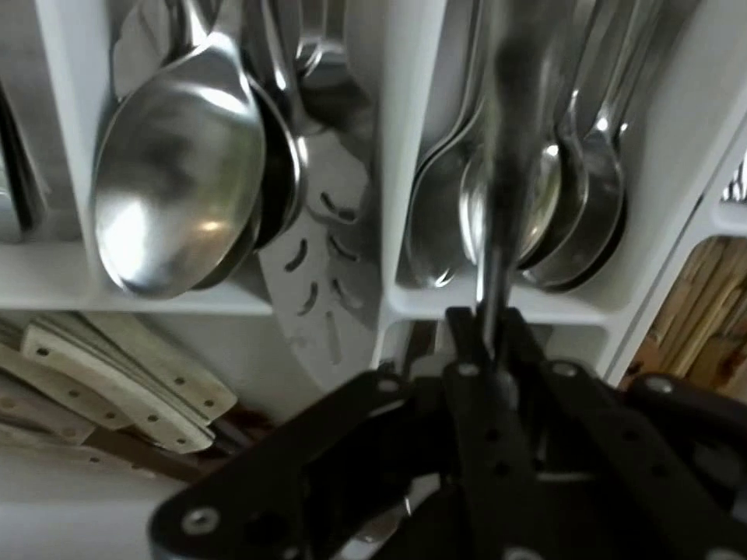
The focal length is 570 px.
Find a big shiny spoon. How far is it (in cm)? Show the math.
Position in the image: (178, 167)
Endpoints: (161, 298), (197, 46)
Apparent size = √((197 − 161)² + (298 − 46)²) = 255 px
True size ≈ 9.1 cm
Distance from the camera = focal length × true size / apparent size = 570 × 9.1 / 255 = 20.3 cm
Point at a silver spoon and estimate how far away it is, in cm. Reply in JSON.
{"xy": [511, 140], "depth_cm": 14.4}
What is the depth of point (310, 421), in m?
0.107
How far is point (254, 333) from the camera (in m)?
0.304
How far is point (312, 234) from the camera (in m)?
0.236
